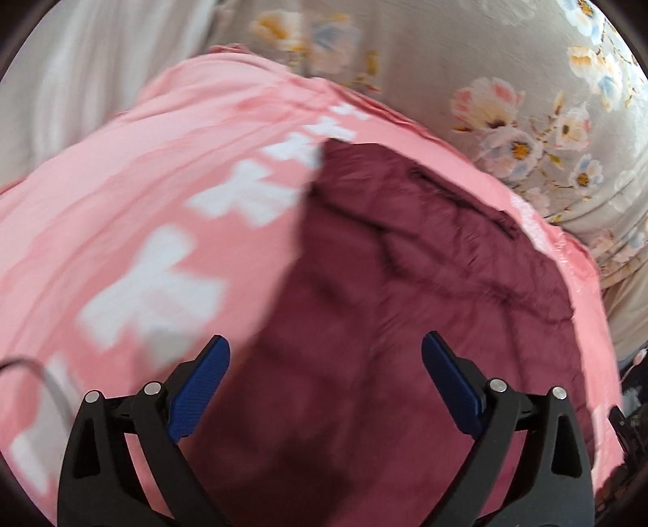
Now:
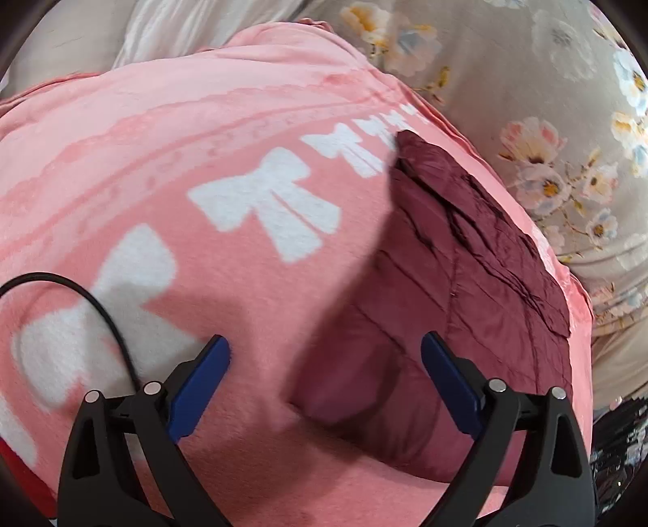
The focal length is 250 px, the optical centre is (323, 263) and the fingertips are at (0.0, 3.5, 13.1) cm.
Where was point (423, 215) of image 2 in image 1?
[333, 256]
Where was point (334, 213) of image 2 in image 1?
[213, 293]
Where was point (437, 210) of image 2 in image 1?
[361, 239]
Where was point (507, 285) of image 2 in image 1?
[475, 298]
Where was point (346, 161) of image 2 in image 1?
[239, 213]
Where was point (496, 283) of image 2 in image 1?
[455, 306]
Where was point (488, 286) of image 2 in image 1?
[442, 317]
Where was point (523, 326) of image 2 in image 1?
[502, 344]
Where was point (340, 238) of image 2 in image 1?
[217, 327]
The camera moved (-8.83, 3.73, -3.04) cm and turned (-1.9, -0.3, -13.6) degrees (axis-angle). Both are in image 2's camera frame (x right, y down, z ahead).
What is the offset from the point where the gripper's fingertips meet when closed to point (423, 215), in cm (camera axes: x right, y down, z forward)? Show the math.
In image 1: (333, 256)
Lens distortion: too large to triangulate
Depth ≈ 23.4 cm
Right of the camera ≈ 10.0 cm
Down from the camera ≈ -4.8 cm
From the fingertips = (right, down, depth) - fingertips = (10.0, -4.8, 23.4) - (0.0, 3.5, 13.1) = (10.0, -8.3, 10.3) cm
Between the fingers? no
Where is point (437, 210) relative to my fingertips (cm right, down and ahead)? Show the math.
In image 1: (361, 239)
Lens distortion: too large to triangulate
Depth ≈ 26.0 cm
Right of the camera ≈ 13.0 cm
Down from the camera ≈ -6.0 cm
From the fingertips = (right, down, depth) - fingertips = (13.0, -6.0, 26.0) - (0.0, 3.5, 13.1) = (13.0, -9.5, 12.9) cm
Between the fingers? no
